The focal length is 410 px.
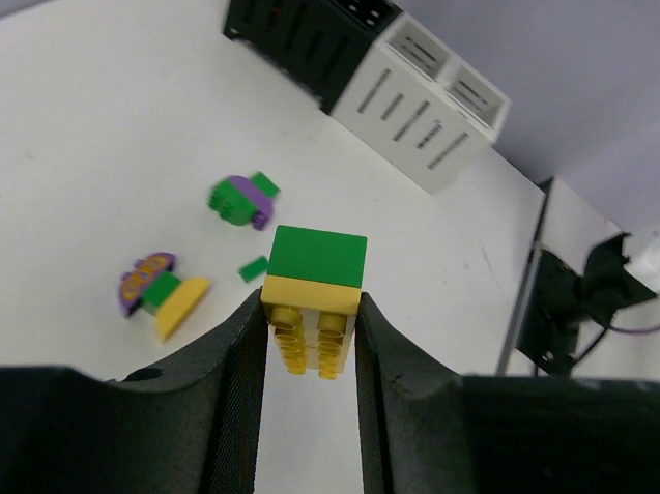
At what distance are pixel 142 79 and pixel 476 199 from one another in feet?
1.631

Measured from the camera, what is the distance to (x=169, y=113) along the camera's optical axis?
18.53 inches

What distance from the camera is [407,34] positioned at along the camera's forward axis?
1.773 ft

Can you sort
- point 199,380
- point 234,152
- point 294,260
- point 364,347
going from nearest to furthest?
1. point 199,380
2. point 364,347
3. point 294,260
4. point 234,152

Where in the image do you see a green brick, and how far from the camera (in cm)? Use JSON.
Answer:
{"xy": [318, 254], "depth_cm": 13.6}

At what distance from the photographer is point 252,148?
498 millimetres

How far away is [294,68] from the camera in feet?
1.801

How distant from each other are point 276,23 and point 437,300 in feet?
1.344

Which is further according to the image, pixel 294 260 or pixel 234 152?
pixel 234 152

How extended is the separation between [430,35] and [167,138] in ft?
1.183

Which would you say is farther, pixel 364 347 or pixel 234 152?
pixel 234 152

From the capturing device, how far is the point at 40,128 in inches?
15.75

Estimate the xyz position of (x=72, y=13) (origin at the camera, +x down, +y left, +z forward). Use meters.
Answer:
(-0.274, 0.303, 0.472)

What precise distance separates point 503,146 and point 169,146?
59.3cm

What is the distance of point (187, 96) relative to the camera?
491mm

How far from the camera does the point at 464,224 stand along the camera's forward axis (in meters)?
0.604

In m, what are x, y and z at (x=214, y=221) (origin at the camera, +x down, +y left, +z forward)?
(-0.028, 0.124, 0.437)

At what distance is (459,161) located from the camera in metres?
0.536
